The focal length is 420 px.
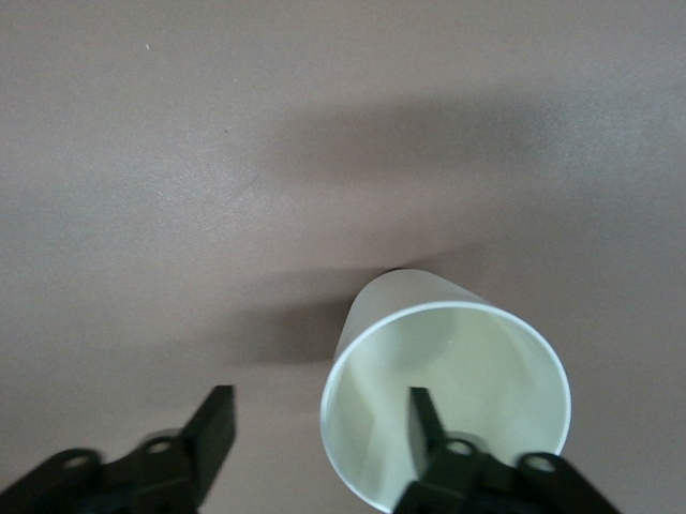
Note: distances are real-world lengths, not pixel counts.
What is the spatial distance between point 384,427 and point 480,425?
0.039 metres

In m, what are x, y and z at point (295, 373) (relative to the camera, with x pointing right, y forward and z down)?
(-0.026, 0.212, 0.057)

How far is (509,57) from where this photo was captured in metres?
0.182

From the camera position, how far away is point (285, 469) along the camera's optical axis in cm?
22.5

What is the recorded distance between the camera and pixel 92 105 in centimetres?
18.2

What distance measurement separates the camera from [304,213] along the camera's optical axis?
19.5 centimetres

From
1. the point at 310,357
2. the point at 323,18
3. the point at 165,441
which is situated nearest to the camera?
the point at 165,441

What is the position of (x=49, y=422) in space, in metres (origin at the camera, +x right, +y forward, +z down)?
(-0.155, 0.216, 0.084)

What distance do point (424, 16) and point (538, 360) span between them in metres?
0.147

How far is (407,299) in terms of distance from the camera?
132mm

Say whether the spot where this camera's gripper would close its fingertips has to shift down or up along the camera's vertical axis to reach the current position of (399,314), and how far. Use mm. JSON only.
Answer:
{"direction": "up", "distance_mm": 47}

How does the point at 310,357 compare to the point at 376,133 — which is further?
the point at 310,357

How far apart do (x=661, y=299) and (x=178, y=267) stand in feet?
0.789

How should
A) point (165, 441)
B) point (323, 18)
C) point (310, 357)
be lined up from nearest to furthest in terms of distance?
point (165, 441), point (323, 18), point (310, 357)

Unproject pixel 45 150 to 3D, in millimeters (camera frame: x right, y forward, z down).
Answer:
(-136, 186, -50)

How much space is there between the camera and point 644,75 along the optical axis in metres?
0.184

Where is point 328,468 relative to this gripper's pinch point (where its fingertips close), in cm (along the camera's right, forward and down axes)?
(0.1, 6.1, 5.1)

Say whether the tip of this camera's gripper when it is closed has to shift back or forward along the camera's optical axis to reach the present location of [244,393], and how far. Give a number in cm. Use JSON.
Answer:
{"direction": "forward", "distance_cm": 5.0}

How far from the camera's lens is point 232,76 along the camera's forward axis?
0.594 feet

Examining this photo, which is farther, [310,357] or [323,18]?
[310,357]

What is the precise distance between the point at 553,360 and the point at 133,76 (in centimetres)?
19.9

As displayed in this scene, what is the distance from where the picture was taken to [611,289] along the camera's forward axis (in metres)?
0.206

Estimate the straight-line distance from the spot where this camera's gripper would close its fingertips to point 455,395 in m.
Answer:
0.065

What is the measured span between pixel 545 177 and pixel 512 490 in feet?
0.467

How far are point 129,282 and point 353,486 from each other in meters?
0.143

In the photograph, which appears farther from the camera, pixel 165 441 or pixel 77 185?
pixel 77 185

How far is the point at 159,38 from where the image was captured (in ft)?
0.581
